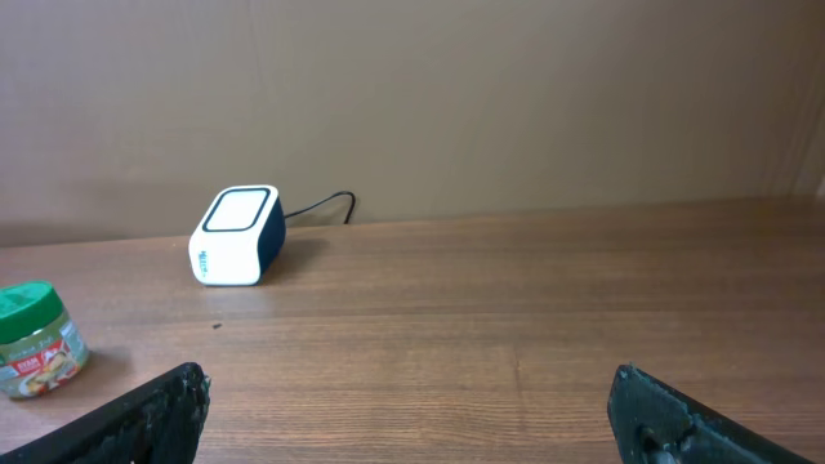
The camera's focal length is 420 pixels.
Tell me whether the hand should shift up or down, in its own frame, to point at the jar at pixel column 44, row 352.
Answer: down
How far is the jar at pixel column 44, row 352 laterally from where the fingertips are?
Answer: 31.5 cm to the left
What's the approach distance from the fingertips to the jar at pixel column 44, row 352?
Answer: 20.7 cm
